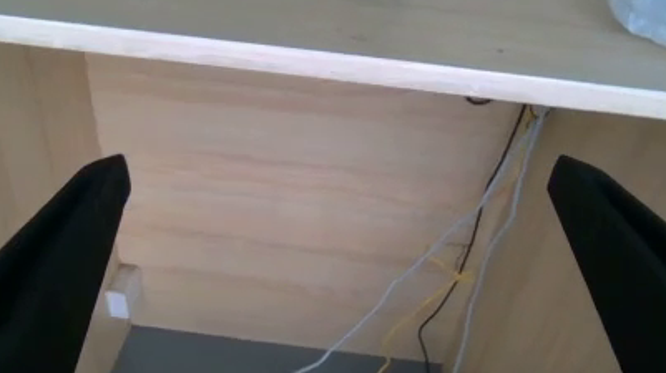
please estimate depth for pixel 548,330
[A] 469 mm
[B] 751 mm
[C] 1203 mm
[D] 1926 mm
[B] 751 mm
Estimate the camera's range to pixel 424,244.
[A] 137 mm
[B] 269 mm
[C] 1037 mm
[D] 528 mm
[C] 1037 mm
For pixel 311,363 and pixel 284,213, how much farther from the camera is the first?
[A] 396 mm
[B] 844 mm
[C] 186 mm
[C] 186 mm
